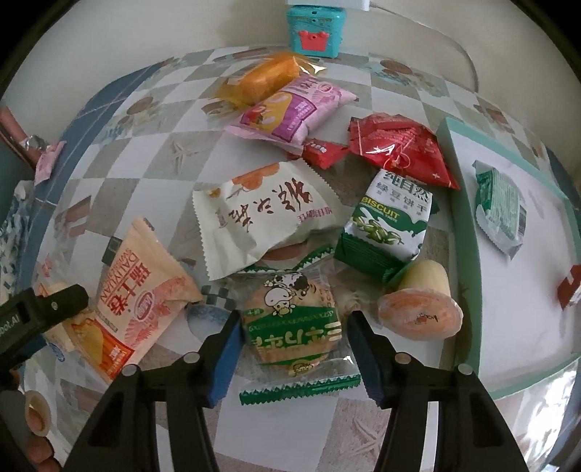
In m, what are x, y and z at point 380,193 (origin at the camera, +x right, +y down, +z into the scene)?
(0.049, -0.036, 0.117)

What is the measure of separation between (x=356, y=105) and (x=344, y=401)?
25.3 cm

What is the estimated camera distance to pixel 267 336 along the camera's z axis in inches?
3.97

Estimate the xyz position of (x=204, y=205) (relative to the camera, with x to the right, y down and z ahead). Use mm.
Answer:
(-57, -32, 132)

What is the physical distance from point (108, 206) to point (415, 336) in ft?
0.888

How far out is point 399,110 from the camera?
185mm

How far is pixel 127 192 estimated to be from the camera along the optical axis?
0.159 metres

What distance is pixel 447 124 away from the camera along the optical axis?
13.7 centimetres

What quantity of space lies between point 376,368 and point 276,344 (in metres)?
0.048

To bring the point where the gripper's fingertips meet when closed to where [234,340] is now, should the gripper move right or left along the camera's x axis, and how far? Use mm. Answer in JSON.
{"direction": "left", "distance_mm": 28}

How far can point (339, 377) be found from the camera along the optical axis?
107mm

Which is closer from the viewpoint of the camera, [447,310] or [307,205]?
[447,310]

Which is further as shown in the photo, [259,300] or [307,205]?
[307,205]

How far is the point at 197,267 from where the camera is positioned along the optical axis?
136 millimetres

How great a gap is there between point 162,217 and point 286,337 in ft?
0.420

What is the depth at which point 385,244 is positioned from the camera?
10.2 cm

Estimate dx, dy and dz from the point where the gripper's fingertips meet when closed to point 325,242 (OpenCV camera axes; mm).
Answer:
(18, -45, 5)

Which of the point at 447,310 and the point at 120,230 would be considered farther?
the point at 120,230

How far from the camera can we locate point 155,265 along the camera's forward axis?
0.353 ft

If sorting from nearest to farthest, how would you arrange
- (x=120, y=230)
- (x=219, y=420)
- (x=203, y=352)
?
(x=203, y=352) < (x=219, y=420) < (x=120, y=230)

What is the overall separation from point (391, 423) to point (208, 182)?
0.587ft

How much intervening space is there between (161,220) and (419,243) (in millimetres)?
174

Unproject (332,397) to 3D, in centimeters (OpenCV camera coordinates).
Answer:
(2.2, 8.2, 11.0)

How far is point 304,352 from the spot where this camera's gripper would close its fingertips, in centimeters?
3.1

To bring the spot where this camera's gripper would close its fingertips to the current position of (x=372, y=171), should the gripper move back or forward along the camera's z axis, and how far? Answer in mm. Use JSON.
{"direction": "forward", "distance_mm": 26}

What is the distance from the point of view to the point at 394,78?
0.212 m

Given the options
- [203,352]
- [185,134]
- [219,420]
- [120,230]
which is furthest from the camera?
[185,134]
